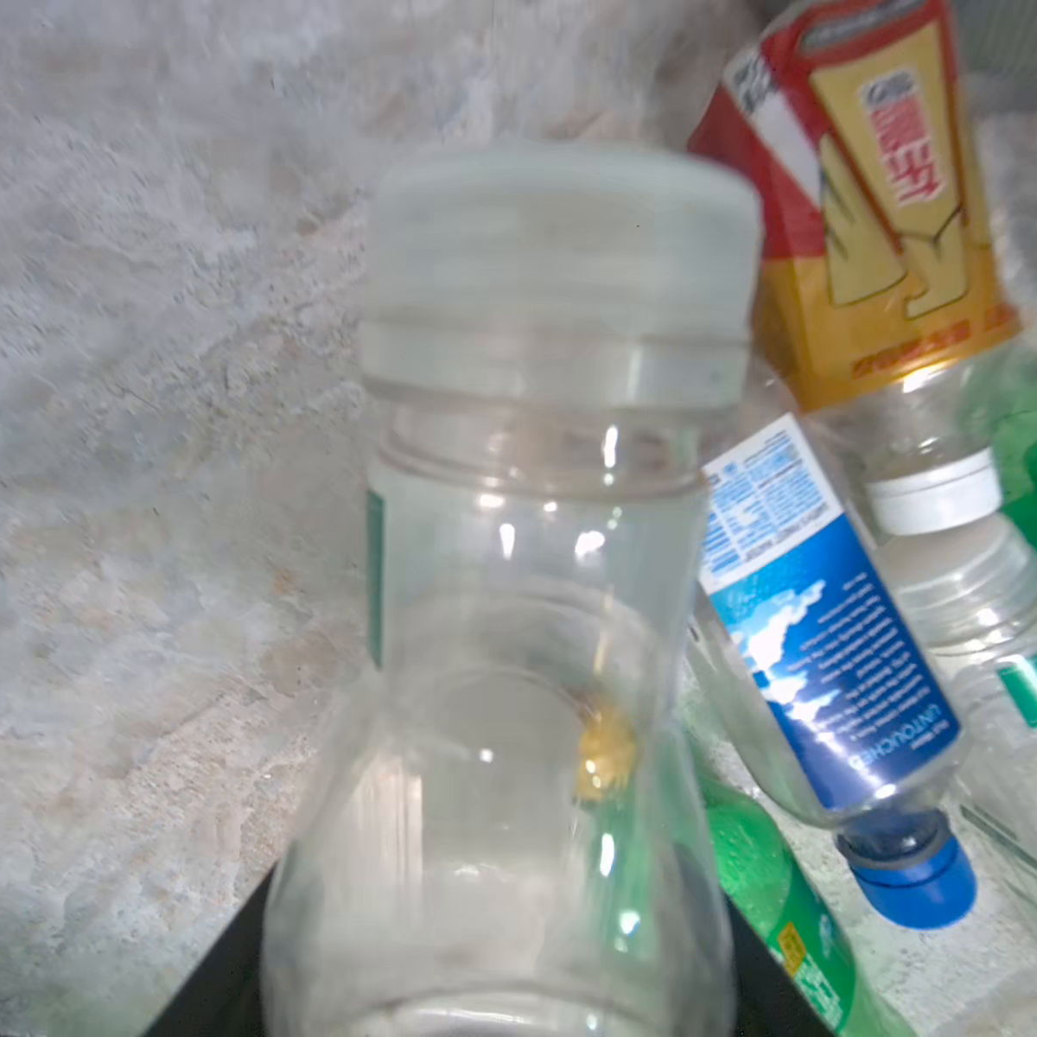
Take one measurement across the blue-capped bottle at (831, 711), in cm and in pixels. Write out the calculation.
Actual size ≈ 14.1 cm
Edges: (710, 461), (937, 927)
Size in pixels = √((937 - 710)² + (927 - 461)²) = 518 px
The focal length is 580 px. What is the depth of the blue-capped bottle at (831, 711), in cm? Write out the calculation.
Depth = focal length × actual size / size in pixels = 580 × 14.1 / 518 = 15.8 cm
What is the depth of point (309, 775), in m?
0.203
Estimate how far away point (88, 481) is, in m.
0.199
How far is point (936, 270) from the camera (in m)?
0.143
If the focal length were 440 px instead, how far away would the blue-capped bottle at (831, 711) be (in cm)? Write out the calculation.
Depth = focal length × actual size / size in pixels = 440 × 14.1 / 518 = 12.0 cm
